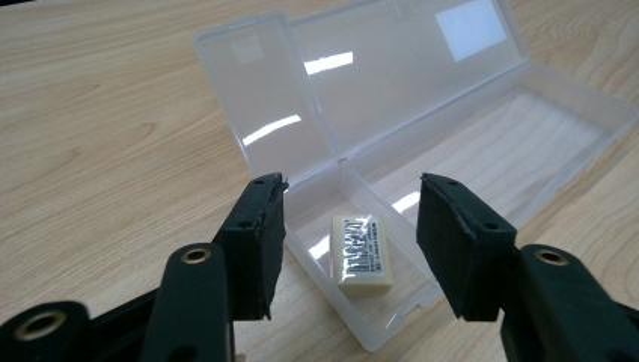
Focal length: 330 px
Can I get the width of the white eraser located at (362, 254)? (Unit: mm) approximately 23 mm
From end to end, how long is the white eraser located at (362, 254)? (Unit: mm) approximately 33 mm
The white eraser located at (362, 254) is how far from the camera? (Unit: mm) approximately 135 mm
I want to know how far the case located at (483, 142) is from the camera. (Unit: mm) approximately 200 mm
